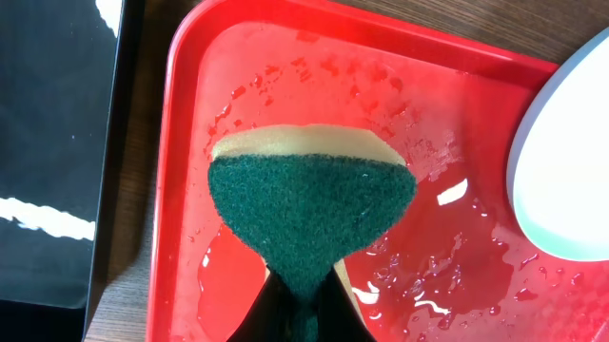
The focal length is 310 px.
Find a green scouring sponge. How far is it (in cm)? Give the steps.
Position in the image: (309, 214)
Endpoints: (252, 249), (405, 162)
Span in pixels = sqrt((405 - 252)^2 + (249 - 162)^2) = 176 px
Actual span ≈ 4.4 cm
Depth = focal length * actual span / span in pixels = 310 * 4.4 / 176 = 7.8 cm
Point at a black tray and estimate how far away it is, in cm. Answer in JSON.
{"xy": [57, 113], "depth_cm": 17.0}
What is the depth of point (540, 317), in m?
0.270
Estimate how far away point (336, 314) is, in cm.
6.5
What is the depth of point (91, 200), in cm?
18.7
